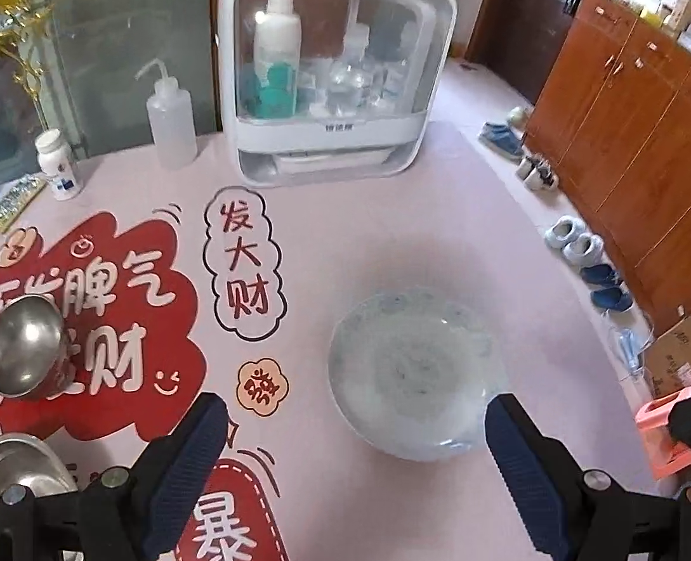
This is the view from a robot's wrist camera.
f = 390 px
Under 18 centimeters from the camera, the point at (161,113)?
No.
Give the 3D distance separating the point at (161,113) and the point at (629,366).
The segment joining the point at (161,113) and the point at (629,366) has a length of 171.7 centimeters.
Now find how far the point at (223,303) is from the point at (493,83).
The point at (493,83) and the point at (223,303) are 291.5 centimeters apart.
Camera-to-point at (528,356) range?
The camera is separated from the point at (528,356) by 40.1 centimeters.
